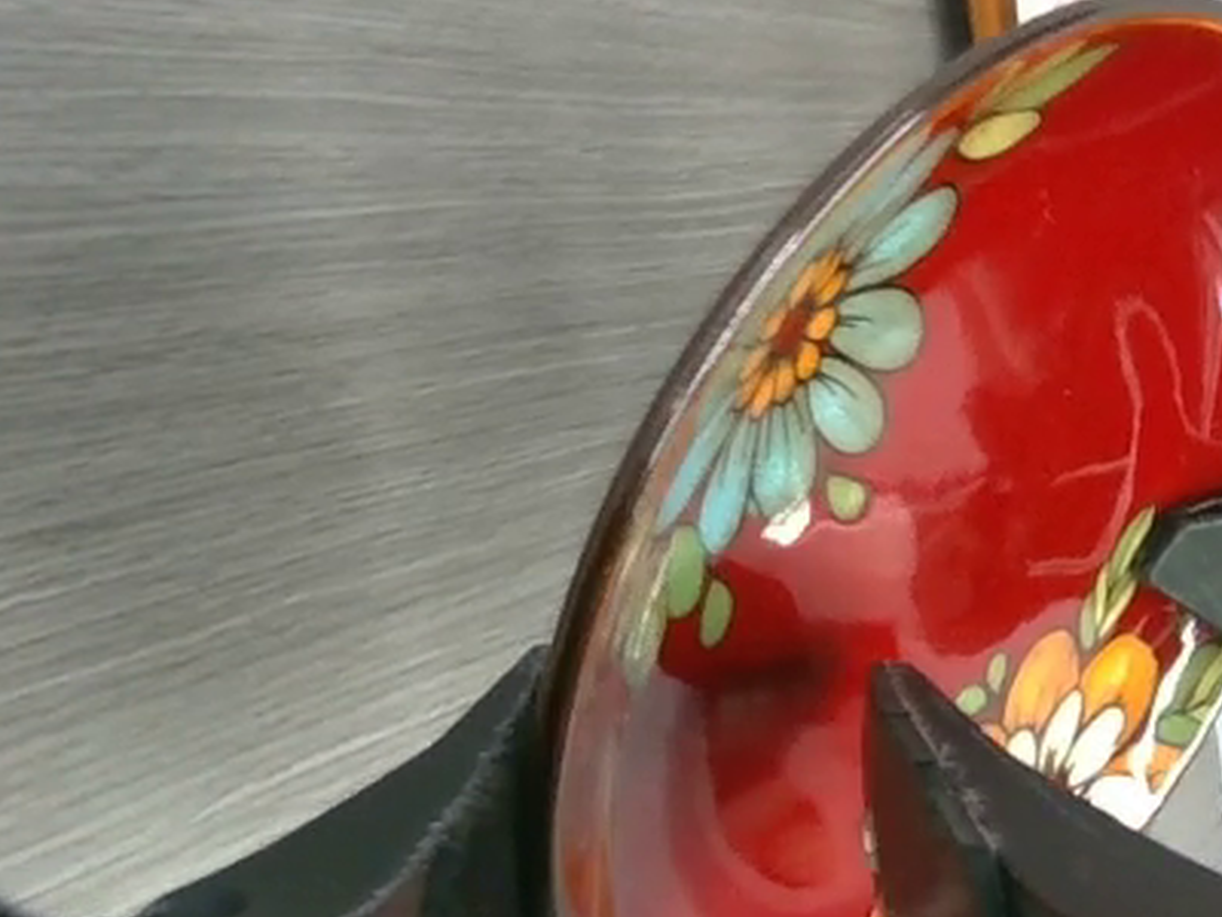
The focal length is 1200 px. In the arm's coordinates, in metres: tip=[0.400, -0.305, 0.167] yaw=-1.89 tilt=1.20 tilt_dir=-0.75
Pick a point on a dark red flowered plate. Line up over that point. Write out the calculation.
Dark red flowered plate: at (1043, 319)
Spot straight below the gripper: (724, 679)
Error right in the image ≈ 0.033 m
Error up in the image ≈ 0.048 m
Image right, in the arm's axes = (cos(yaw), sin(yaw)) = (cos(-1.89), sin(-1.89)) = (-0.314, -0.949)
Image up, in the arm's axes = (-sin(yaw), cos(yaw)) = (0.949, -0.314)
Move = error right * image right + error up * image up = 0.033 * (-0.314, -0.949) + 0.048 * (0.949, -0.314) = (0.035, -0.046) m
Goal = tip + move = (0.400, -0.305) + (0.035, -0.046) = (0.435, -0.351) m
Distance to move = sqrt(0.035^2 + (-0.046)^2) = 0.058 m
Lined up before moving (within 0.02 m)? 0.058 >= 0.02, so no
